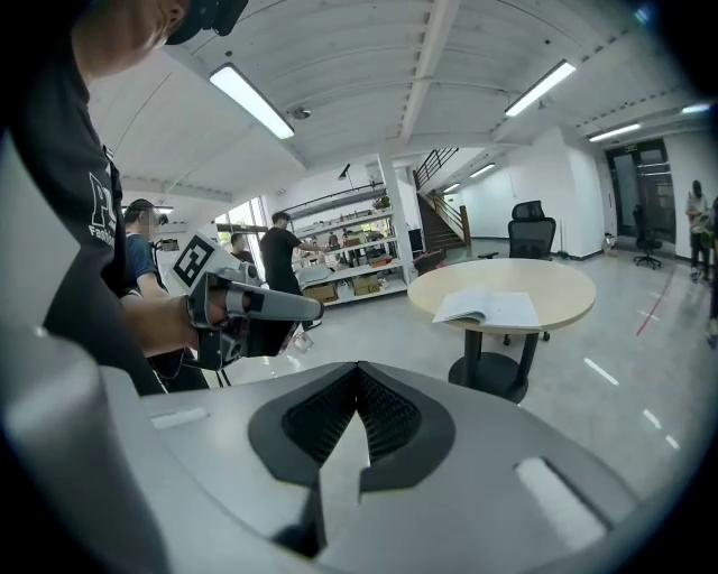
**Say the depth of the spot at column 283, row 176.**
The camera is 9.5 feet from the spot at column 283, row 176.

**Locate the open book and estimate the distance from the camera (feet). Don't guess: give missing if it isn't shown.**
column 491, row 307, 1.7 feet

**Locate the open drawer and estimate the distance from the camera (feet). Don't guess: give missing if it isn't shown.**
missing

